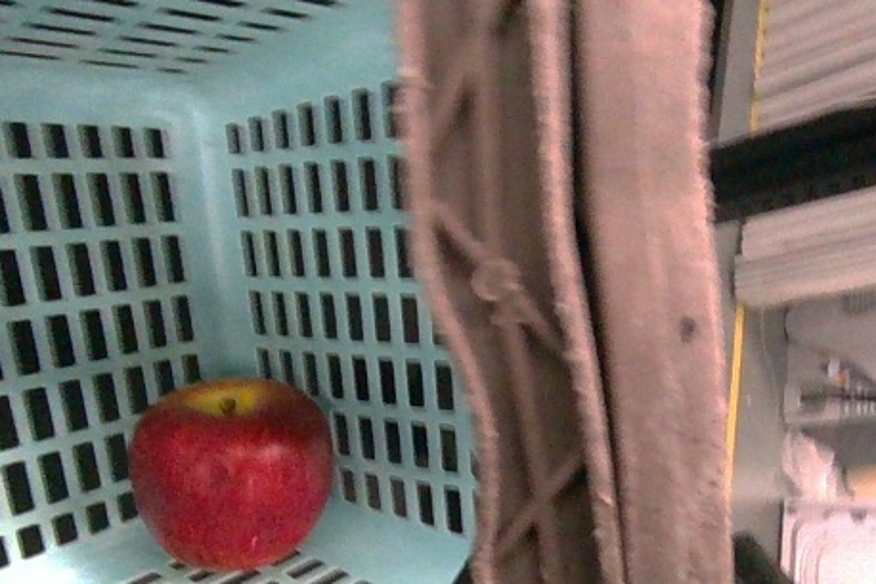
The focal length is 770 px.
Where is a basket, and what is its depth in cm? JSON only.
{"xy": [157, 159], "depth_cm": 31.8}
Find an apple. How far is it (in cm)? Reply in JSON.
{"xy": [234, 454], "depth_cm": 29.9}
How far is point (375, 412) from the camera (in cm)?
32.9
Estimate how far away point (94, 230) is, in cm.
30.4
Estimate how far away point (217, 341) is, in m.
0.350
